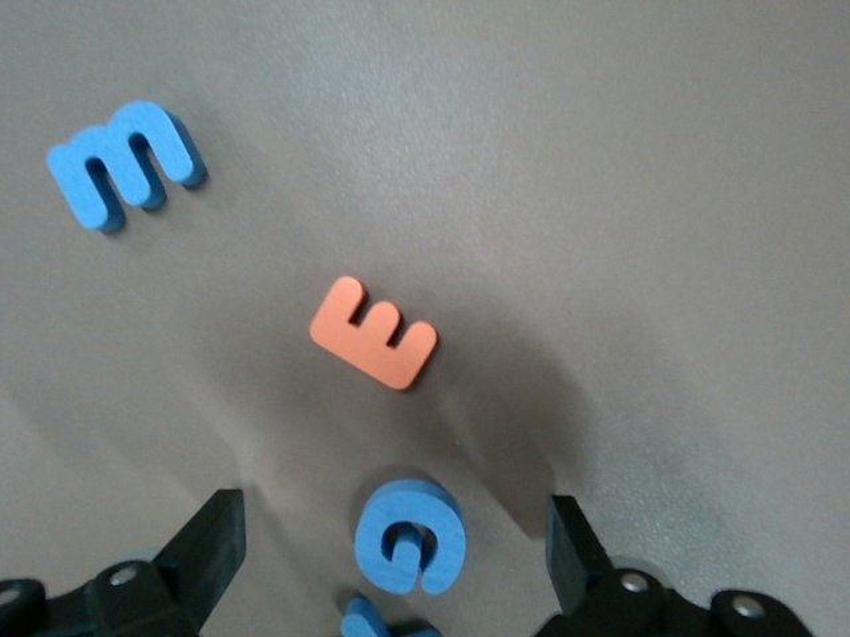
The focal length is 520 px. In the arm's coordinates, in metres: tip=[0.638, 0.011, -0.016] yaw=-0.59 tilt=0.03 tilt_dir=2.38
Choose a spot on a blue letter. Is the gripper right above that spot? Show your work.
Blue letter: pixel (411, 535)
Where the gripper would land: (396, 518)
Error right in the image ~ 0.006 m
Error up in the image ~ 0.003 m
Image right, in the arm's axes = (cos(yaw), sin(yaw)) = (cos(-0.59), sin(-0.59)) = (0.831, -0.556)
Image up, in the arm's axes = (-sin(yaw), cos(yaw)) = (0.556, 0.831)
Move = error right * image right + error up * image up = 0.006 * (0.831, -0.556) + 0.003 * (0.556, 0.831) = (0.007, -0.001) m
Goal = tip + move = (0.638, 0.011) + (0.007, -0.001) = (0.645, 0.010) m
Length of the move = sqrt(0.007**2 + (-0.001)**2) = 0.007 m
Lined up (within 0.02 m)? 0.007 < 0.02, so yes
